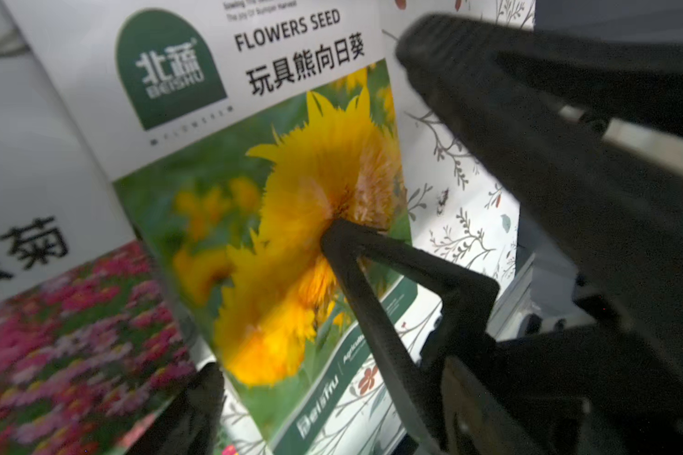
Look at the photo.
Operator: From the fingertips, how far forward (along the gripper axis) is the sunflower packet located at (291, 221)?
Robot: approx. 0.036 metres
Operator: in the cam frame, jaws up or down toward the sunflower packet located at (291, 221)
Robot: up
Operator: How far should the hand move laterally to line up with the sunflower packet located at (291, 221)?
Robot: 0.013 metres to the left
